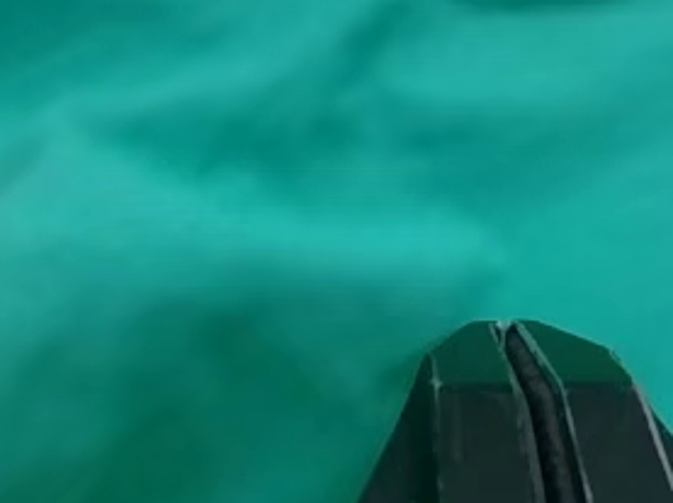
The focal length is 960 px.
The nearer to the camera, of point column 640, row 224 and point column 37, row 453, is point column 37, row 453.
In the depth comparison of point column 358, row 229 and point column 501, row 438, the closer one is point column 501, row 438.
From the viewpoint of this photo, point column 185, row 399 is 86 millimetres away.
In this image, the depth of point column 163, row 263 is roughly 88 millimetres.
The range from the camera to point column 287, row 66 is 106 millimetres.
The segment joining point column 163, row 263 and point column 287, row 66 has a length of 30 millimetres.
